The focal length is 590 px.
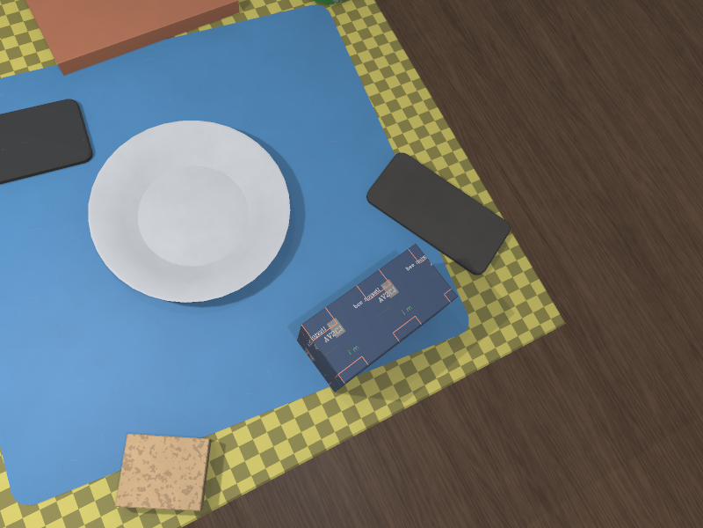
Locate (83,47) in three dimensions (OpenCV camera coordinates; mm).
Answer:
(-277, -224, 613)

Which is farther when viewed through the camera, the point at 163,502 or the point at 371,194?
the point at 371,194

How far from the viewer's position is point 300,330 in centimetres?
51.7

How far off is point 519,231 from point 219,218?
96.8 centimetres

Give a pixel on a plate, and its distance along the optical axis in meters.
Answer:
(189,211), 0.592 meters

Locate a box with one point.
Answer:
[163,473]

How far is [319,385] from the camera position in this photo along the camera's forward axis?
0.56 meters

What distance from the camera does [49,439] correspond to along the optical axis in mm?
516

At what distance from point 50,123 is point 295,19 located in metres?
0.29

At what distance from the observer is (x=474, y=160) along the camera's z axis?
4.739 ft

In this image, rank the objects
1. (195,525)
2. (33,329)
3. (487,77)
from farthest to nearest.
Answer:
(487,77) > (195,525) > (33,329)

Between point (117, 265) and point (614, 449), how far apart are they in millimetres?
1138

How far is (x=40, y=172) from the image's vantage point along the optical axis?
22.94 inches

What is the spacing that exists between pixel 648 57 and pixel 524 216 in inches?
24.86

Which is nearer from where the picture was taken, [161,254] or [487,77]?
[161,254]

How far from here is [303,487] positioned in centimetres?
116.6

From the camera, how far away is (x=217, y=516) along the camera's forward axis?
1.13 meters

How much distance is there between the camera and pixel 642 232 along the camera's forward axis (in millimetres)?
1446

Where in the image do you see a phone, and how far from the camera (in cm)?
(438, 213), 62.4 cm

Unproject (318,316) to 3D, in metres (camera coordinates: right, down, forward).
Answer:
(-0.028, 0.044, 0.503)
